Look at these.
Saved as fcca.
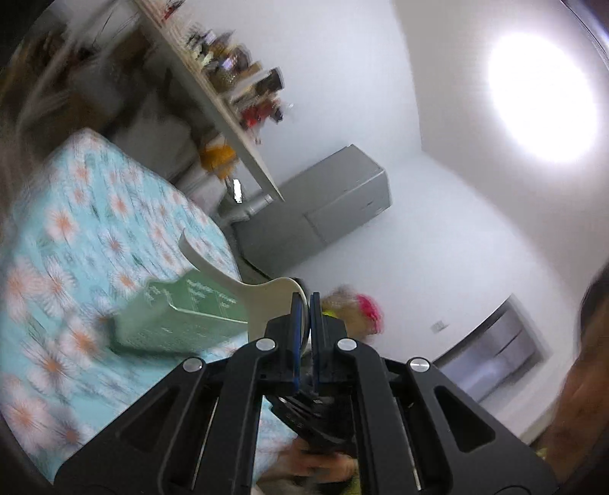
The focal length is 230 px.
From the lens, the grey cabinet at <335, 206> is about 2.18 m away.
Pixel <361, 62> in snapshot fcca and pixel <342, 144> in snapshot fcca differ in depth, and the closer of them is pixel <361, 62> in snapshot fcca.
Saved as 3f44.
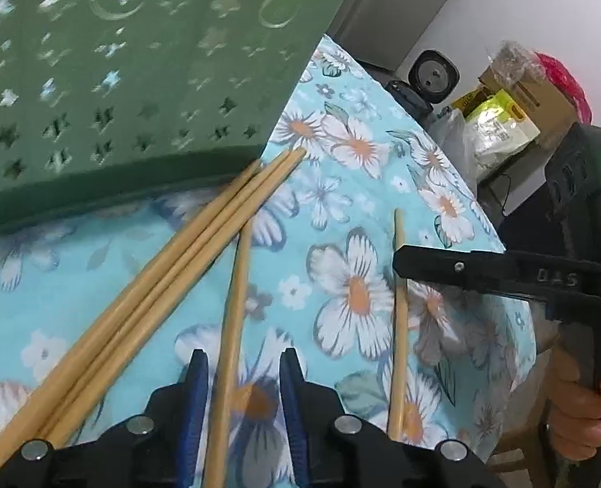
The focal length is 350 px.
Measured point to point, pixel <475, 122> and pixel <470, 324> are 1.51 m apart.
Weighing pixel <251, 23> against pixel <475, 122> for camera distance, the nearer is pixel <251, 23>.
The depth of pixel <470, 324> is 0.22 m.
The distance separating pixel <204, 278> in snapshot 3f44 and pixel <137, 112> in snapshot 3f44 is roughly 0.07 m.
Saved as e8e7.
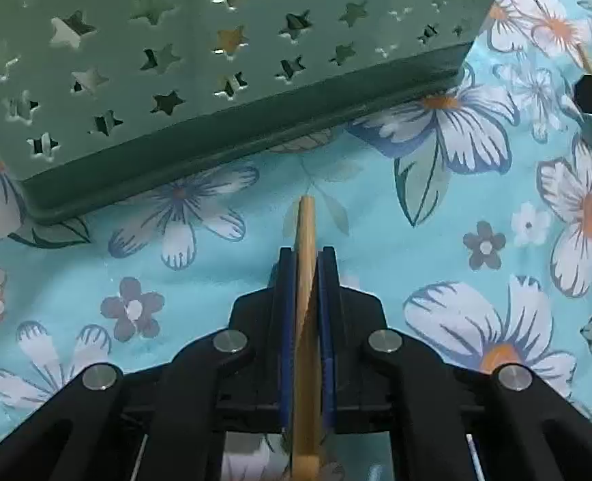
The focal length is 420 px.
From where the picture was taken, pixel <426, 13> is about 0.12 m away.
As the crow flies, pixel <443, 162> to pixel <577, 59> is 0.13 m.
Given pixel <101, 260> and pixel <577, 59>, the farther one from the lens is pixel <577, 59>.
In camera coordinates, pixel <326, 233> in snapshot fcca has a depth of 2.43 m.
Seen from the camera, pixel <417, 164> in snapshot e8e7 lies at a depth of 0.14 m.
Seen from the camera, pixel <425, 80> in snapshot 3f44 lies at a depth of 1.60 m.
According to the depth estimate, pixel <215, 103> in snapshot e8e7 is 0.11 m from the camera.
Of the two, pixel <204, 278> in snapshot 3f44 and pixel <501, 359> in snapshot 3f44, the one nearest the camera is pixel <204, 278> in snapshot 3f44.
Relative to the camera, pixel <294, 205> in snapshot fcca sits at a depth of 2.29 m.
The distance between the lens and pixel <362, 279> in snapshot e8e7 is 0.12 m.
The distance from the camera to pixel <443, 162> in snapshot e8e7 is 0.14 m.
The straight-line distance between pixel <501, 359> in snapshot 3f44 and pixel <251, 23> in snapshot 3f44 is 0.26 m.
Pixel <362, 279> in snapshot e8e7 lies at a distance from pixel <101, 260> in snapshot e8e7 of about 0.08 m.
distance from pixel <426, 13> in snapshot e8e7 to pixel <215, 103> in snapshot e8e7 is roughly 0.07 m
